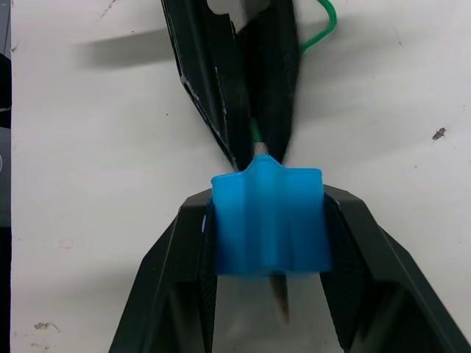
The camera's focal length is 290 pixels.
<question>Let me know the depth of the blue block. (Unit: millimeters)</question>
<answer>In camera coordinates, the blue block has a depth of 72 mm.</answer>
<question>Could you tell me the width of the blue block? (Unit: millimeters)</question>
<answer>The span of the blue block from edge to edge is 29 mm.</answer>
